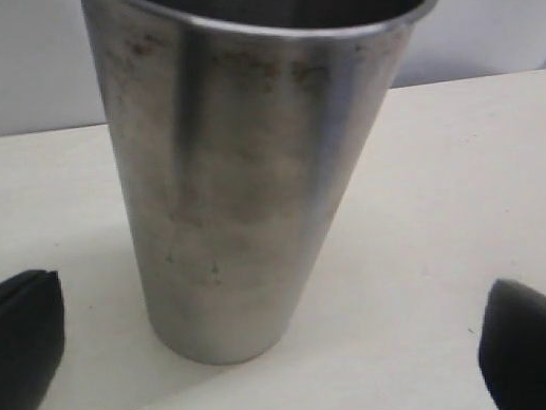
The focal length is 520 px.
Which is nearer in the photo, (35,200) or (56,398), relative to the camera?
(56,398)

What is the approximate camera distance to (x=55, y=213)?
25.2cm

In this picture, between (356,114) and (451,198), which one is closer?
(356,114)

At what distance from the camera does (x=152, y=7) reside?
9.7 centimetres

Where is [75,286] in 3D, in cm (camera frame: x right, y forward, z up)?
(-8.4, 22.3, -3.5)

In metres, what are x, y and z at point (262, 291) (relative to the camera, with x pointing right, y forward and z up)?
(-0.003, 0.166, -0.027)

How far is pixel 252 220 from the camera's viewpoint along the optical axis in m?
0.137

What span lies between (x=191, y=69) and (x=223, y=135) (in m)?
0.017

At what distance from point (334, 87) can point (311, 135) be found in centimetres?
1.3

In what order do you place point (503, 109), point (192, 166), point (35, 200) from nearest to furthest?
point (192, 166)
point (35, 200)
point (503, 109)

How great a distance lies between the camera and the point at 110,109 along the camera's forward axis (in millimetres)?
129

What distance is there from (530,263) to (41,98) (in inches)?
10.70

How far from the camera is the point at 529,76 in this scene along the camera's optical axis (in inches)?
16.20

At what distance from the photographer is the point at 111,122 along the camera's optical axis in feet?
0.438

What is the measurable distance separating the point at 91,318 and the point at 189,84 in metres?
0.141

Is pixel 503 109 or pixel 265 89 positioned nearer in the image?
pixel 265 89

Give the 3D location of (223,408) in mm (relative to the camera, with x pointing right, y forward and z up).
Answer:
(-18, 193, -75)

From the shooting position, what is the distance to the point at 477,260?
0.860ft

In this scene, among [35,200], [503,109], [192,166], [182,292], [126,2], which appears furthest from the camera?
[503,109]

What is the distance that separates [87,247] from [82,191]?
0.038m

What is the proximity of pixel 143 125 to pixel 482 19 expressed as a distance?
1.082 feet

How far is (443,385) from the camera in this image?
0.208 metres

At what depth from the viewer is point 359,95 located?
118mm
